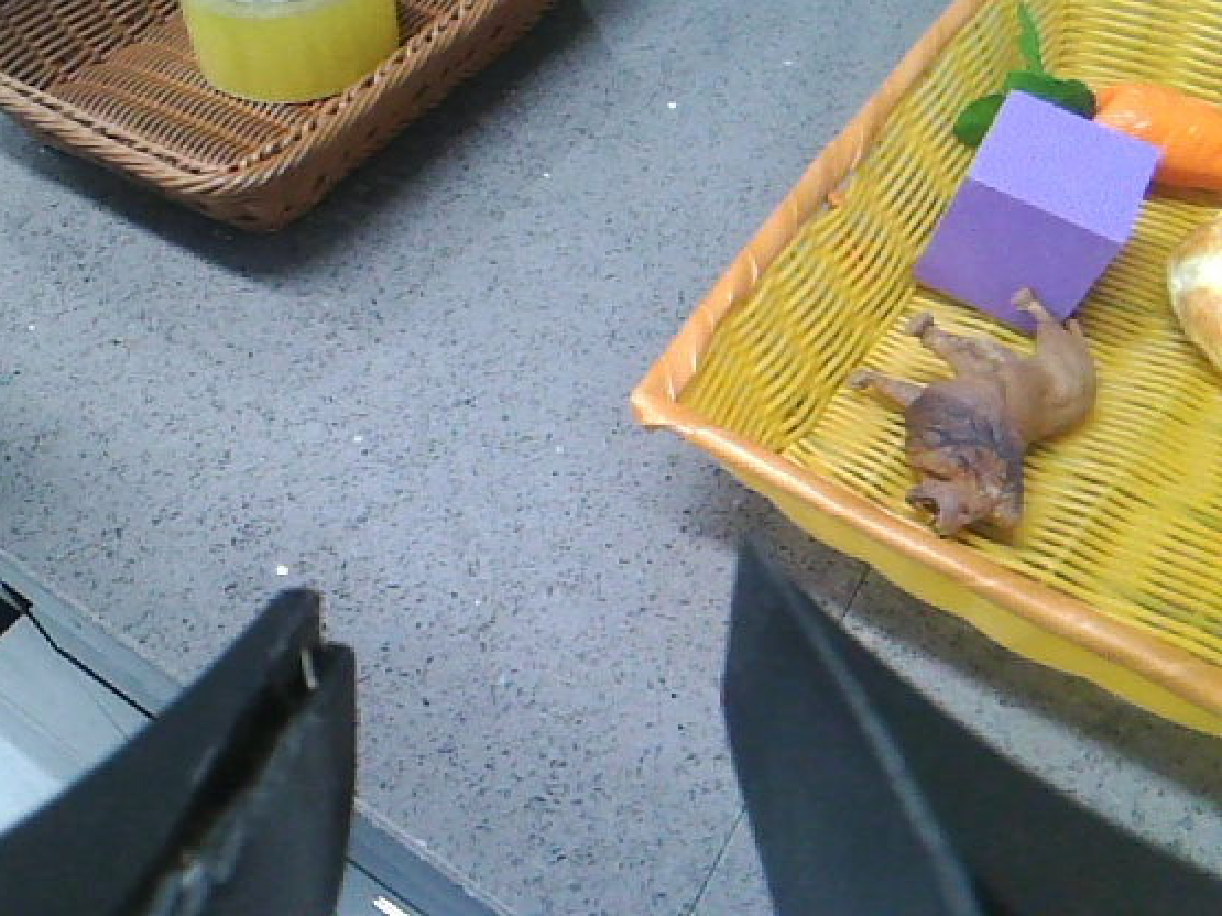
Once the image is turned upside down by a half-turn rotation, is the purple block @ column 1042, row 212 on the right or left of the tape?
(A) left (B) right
A
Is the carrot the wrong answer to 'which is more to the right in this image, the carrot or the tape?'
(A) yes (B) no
B
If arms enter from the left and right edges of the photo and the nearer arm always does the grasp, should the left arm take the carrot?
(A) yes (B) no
B
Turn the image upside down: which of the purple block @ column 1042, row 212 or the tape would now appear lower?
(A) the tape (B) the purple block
A
